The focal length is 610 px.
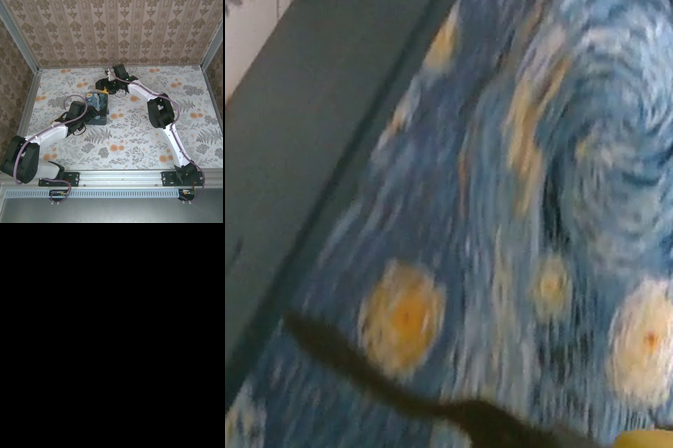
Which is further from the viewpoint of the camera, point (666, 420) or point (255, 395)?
point (666, 420)

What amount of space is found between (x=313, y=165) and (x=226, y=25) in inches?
3.03

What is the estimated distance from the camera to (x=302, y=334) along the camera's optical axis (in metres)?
0.067

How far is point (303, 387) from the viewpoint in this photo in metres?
0.067

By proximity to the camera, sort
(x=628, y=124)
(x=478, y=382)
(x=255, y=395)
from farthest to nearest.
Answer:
(x=628, y=124)
(x=478, y=382)
(x=255, y=395)

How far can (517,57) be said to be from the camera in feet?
0.288

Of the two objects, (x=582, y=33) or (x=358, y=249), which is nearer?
(x=358, y=249)

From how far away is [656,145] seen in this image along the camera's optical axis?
0.111 metres

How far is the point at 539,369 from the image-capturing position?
93 mm

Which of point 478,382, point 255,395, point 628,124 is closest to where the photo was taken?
point 255,395

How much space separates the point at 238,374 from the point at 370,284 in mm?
19

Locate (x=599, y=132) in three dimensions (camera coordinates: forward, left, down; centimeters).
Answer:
(10.0, -2.3, -1.4)

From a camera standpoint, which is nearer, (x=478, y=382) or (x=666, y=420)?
(x=478, y=382)

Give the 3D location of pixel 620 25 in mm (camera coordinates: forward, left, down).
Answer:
(103, -27, -32)

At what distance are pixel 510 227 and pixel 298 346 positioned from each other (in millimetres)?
36

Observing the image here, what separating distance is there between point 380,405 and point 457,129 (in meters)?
0.037

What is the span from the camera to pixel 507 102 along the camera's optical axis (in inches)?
3.42

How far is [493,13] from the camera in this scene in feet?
0.277

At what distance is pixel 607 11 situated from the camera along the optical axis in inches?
3.95

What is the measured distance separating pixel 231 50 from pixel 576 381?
10.1 cm

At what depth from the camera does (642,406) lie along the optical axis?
112 mm

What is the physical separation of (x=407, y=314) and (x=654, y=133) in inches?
2.31

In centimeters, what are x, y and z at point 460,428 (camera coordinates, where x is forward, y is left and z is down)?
(8.3, -0.1, 2.8)
